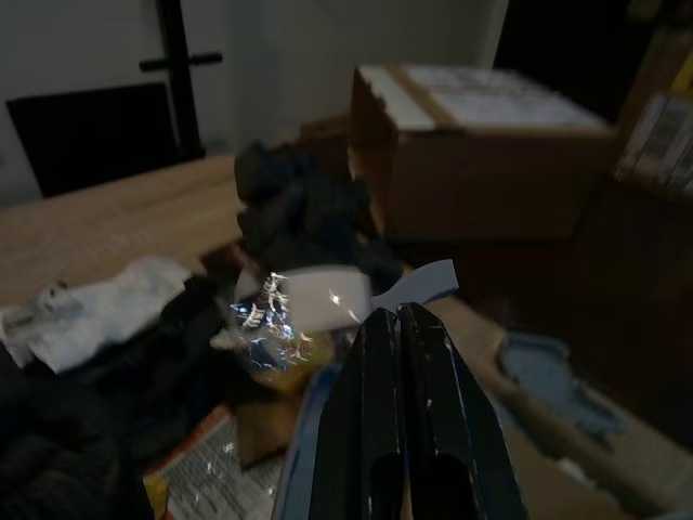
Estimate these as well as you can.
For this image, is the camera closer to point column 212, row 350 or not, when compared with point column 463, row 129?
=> yes
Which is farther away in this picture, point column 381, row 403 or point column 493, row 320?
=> point column 493, row 320
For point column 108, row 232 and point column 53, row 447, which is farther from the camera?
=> Point column 108, row 232 lies farther out.
